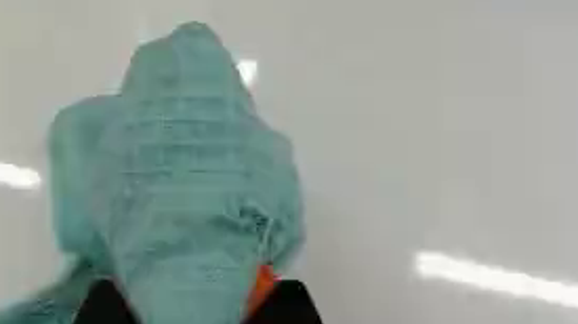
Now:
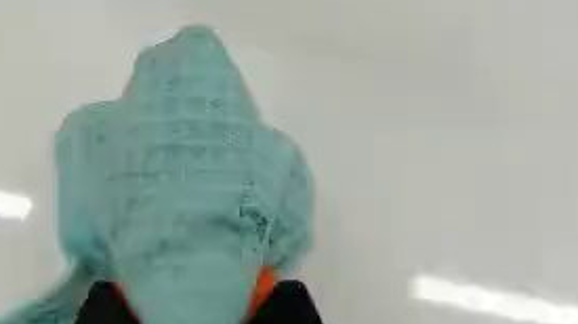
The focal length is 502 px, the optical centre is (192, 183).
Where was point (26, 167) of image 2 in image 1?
[76, 29]
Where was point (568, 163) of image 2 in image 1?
[544, 33]
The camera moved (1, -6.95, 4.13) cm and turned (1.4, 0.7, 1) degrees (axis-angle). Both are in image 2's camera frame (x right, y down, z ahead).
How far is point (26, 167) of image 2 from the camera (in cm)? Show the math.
Same point in image 1: (76, 29)
Lens distortion: small
Corrected for the turn = (76, 29) rotated by (-1.4, -0.7, -1) degrees = (68, 44)
Disparity in y = 44 - 167 = -123 px
Pixels from centre = 44 - 183 = -139 px
Depth = (focal length × move down - pixels from centre × move ahead) / disparity = (502 × (-6.95) - (-139) × 4.13) / (-123) = (-3488.9 - (-574.07)) / (-123) = -2914.83 / (-123) = 23.7 cm
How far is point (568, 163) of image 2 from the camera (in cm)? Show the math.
Same point in image 1: (544, 33)
Lens distortion: small
Corrected for the turn = (544, 33) rotated by (-1.4, -0.7, -1) degrees = (530, 42)
Disparity in y = 42 - 163 = -121 px
Pixels from centre = 42 - 183 = -141 px
Depth = (focal length × move down - pixels from centre × move ahead) / disparity = (502 × (-6.95) - (-141) × 4.13) / (-121) = (-3488.9 - (-582.33)) / (-121) = -2906.57 / (-121) = 24.0 cm
